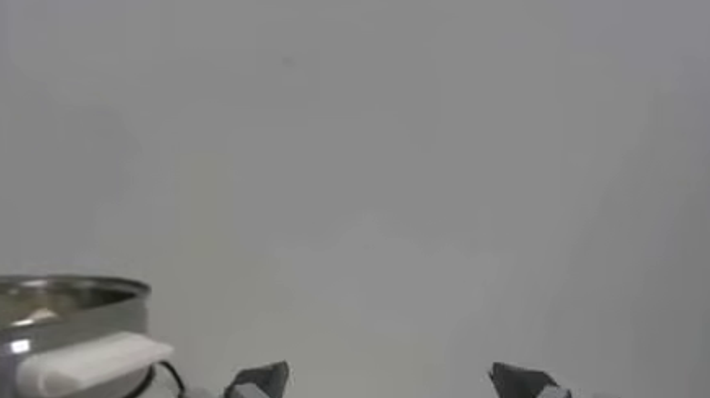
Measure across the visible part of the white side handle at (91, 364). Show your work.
True span ≈ 9.1 cm
Endpoints: (19, 384), (167, 345)
Span in the image = √((167 − 19)² + (384 − 345)²) = 153 px
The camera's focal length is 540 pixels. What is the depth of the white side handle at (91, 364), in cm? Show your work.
Distance = focal length × true span ÷ span in the image = 540 × 9.1 ÷ 153 = 32.1 cm
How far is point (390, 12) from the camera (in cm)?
58.6
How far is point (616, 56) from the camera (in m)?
0.52
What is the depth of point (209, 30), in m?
0.65
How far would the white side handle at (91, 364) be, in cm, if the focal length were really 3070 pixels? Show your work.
Distance = focal length × true span ÷ span in the image = 3070 × 9.1 ÷ 153 = 182.6 cm
